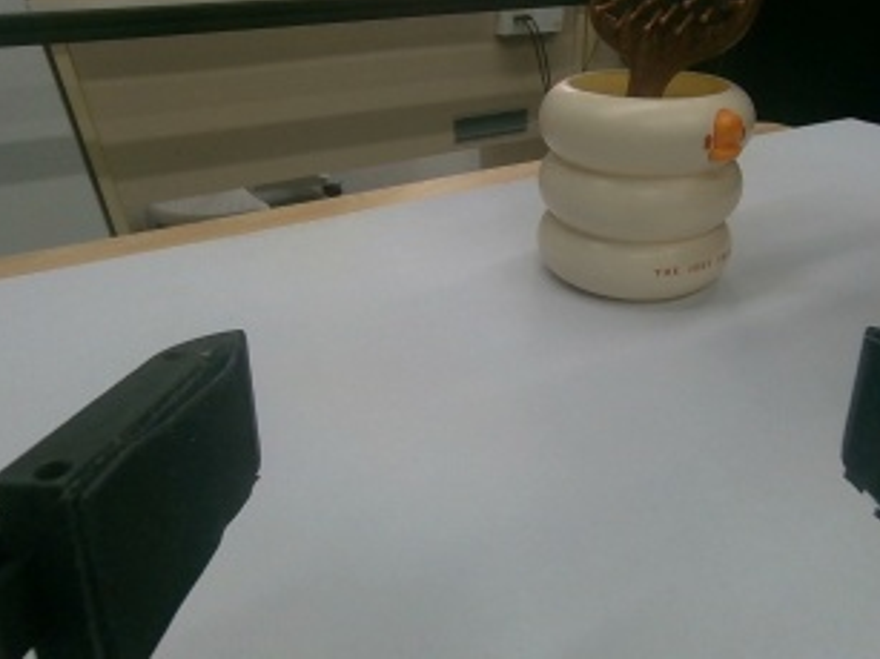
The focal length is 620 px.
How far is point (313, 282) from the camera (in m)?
0.337
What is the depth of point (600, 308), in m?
0.307
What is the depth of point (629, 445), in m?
0.221
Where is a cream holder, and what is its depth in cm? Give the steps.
Position in the image: (640, 167)
Edges: (646, 98), (646, 299)
Apparent size = 299 - 98 = 201 px
Actual size ≈ 9.3 cm
Distance from the camera = focal length × actual size / apparent size = 620 × 9.3 / 201 = 28.7 cm
